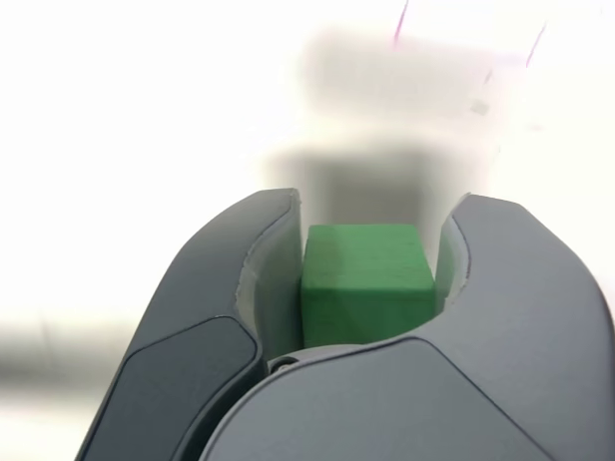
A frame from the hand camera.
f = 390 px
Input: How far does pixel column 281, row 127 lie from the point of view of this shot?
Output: Estimated at 0.198 meters.
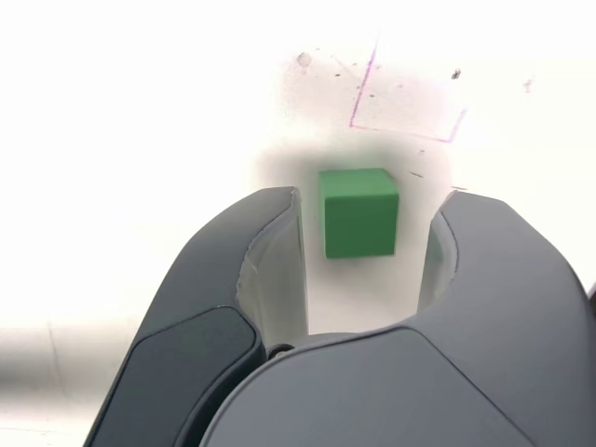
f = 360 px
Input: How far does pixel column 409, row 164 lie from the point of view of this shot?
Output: Estimated at 0.225 meters.
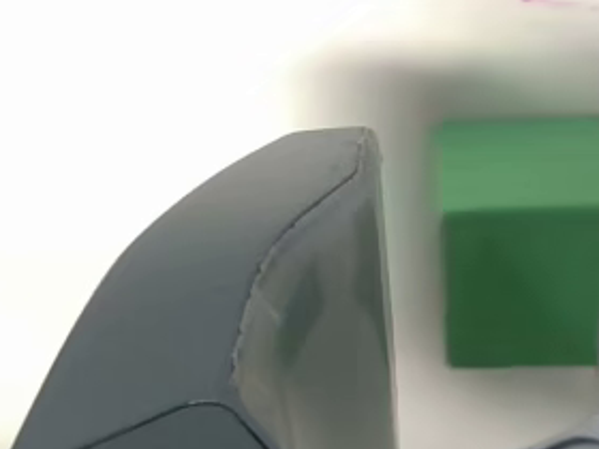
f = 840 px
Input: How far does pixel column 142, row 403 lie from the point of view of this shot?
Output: Estimated at 0.080 meters.
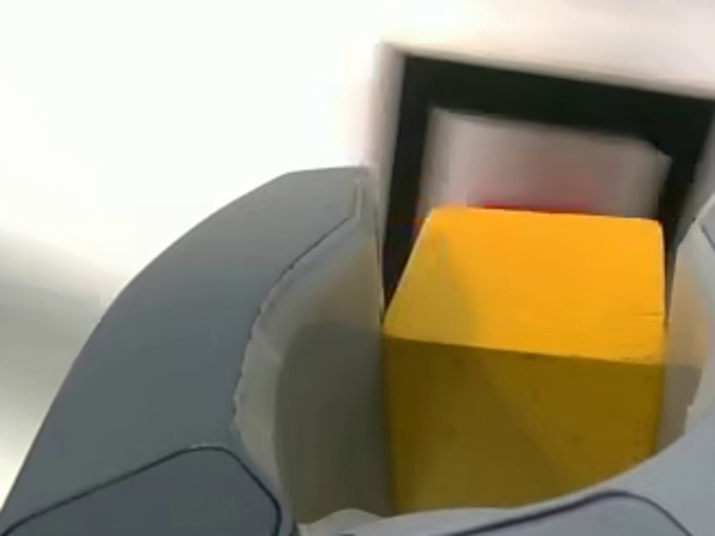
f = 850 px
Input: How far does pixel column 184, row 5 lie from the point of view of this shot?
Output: Estimated at 0.241 meters.
